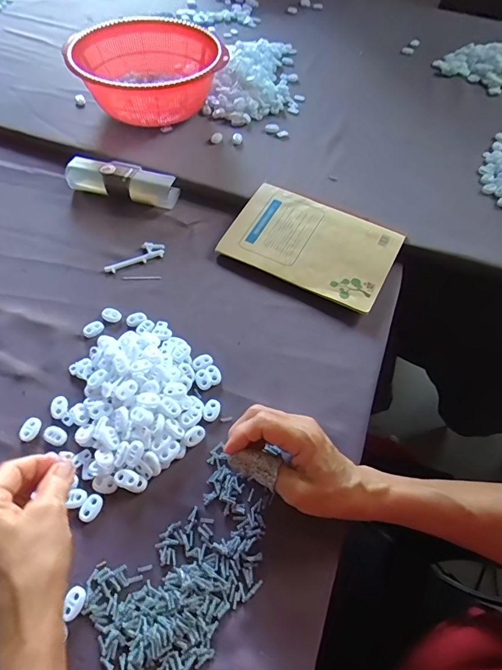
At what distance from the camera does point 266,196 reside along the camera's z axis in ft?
1.866

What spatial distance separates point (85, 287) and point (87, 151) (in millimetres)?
270

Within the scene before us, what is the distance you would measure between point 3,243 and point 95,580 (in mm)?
430

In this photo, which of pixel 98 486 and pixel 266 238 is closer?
pixel 98 486

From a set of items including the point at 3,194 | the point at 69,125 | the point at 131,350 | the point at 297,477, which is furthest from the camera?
the point at 69,125

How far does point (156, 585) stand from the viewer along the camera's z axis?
323 millimetres

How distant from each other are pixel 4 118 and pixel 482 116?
85.9cm

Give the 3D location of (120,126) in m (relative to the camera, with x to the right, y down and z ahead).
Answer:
(-0.216, -0.346, 0.674)

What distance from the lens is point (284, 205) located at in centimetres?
56.6

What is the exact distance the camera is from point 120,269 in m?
0.516

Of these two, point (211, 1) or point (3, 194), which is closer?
point (3, 194)

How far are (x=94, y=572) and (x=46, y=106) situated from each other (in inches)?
29.50

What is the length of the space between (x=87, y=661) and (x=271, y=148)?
70.6 centimetres

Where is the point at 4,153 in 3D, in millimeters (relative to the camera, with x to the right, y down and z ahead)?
(-392, -289, 647)

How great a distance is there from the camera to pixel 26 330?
460 millimetres

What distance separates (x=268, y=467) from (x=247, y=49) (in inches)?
32.00

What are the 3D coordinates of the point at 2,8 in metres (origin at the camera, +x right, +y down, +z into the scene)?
(-0.591, -0.778, 0.965)

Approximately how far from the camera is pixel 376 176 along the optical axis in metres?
0.800

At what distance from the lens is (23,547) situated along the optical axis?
237mm

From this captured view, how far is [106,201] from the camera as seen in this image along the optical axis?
58.4 centimetres

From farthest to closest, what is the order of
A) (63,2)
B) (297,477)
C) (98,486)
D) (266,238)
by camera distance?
(63,2), (266,238), (98,486), (297,477)

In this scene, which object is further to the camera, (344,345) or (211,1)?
(211,1)

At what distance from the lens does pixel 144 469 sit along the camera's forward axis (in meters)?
0.367
